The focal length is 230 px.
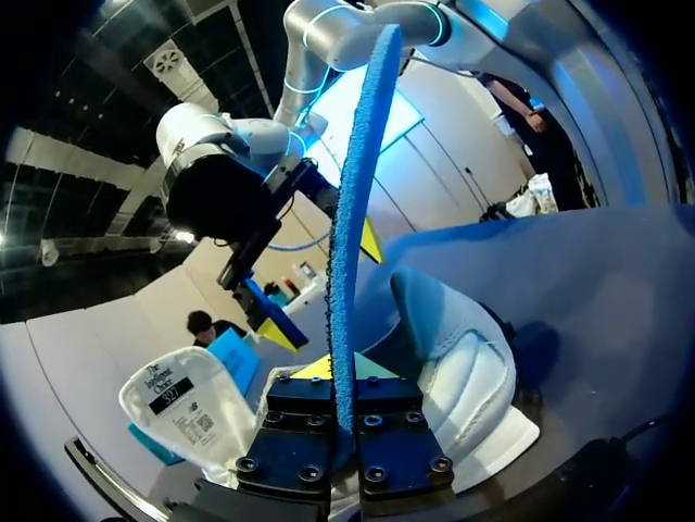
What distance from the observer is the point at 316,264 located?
2.24 m

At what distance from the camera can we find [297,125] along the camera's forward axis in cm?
53.3

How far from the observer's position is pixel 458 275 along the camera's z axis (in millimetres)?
308

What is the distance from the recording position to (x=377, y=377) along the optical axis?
84 millimetres

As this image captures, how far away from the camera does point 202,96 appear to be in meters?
2.73

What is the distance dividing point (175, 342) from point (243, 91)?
14.949 feet

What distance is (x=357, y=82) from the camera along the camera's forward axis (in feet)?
3.96

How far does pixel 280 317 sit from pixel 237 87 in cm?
494.9

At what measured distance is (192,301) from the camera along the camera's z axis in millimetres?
2289

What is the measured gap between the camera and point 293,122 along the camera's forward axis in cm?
52.9

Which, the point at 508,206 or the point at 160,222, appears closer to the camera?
the point at 508,206

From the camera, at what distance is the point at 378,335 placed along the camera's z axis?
32.8cm

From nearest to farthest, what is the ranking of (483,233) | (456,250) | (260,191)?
(260,191), (483,233), (456,250)

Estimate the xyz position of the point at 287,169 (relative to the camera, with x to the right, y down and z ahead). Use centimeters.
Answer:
(-4.4, -7.3, 15.9)

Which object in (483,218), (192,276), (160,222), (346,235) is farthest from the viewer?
(160,222)

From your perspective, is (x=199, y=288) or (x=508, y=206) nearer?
(x=508, y=206)

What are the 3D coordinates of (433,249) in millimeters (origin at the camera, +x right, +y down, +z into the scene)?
(192, -36, 476)

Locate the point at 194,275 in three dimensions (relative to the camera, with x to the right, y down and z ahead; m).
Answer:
(-1.855, 0.116, 2.391)

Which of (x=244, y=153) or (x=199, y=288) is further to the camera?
(x=199, y=288)

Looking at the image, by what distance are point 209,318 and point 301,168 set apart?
1681 mm

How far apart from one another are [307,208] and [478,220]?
1.75 m

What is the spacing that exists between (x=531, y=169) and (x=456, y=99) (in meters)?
1.21

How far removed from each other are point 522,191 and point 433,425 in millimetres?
2763
